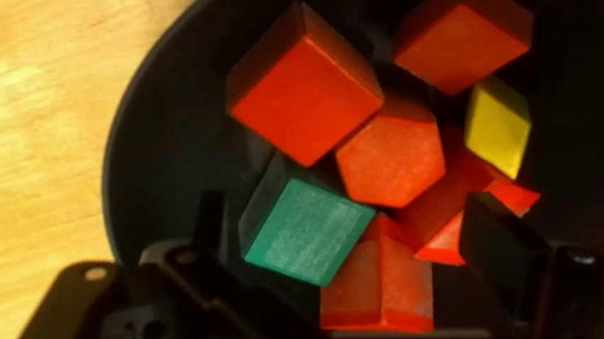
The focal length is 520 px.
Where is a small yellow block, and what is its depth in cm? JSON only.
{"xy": [500, 127], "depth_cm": 17.8}
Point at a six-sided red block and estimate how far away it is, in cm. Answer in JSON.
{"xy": [393, 159], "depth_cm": 18.0}
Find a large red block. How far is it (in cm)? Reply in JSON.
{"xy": [306, 100], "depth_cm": 16.6}
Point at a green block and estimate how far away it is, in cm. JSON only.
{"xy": [308, 232], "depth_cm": 19.4}
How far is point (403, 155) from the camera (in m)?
0.18
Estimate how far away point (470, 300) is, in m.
0.20
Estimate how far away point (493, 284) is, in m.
0.15
